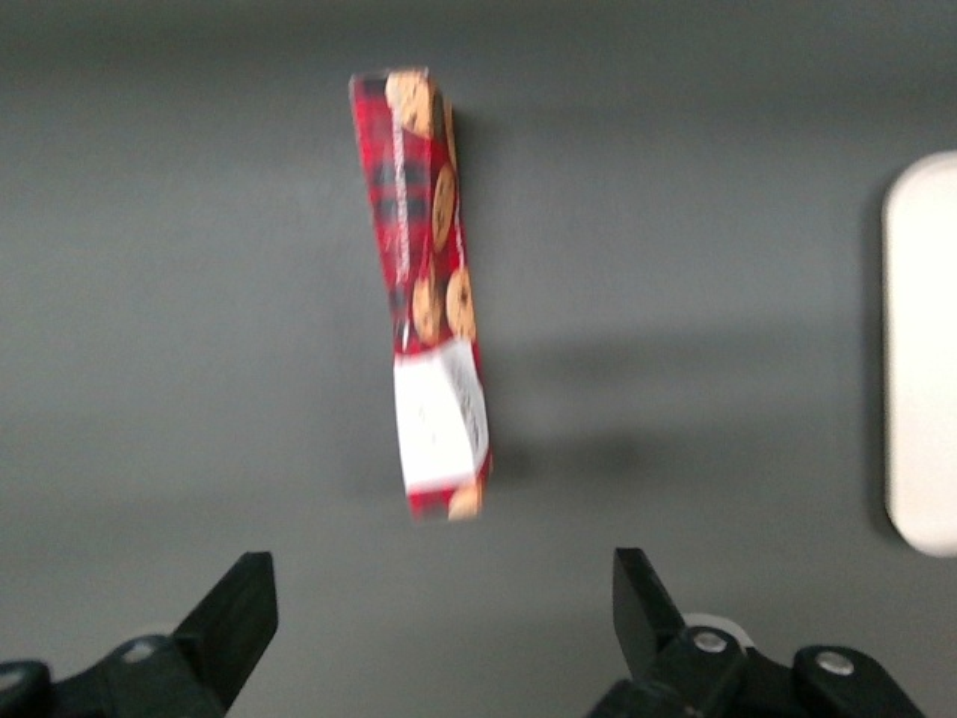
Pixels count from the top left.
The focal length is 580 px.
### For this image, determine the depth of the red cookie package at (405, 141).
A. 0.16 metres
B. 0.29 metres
B.

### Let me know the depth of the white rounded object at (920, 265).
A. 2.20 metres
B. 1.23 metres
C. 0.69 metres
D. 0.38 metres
D.

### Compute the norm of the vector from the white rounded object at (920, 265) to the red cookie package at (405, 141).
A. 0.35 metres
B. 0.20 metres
A.

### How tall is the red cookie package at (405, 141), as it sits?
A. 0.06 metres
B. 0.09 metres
B.

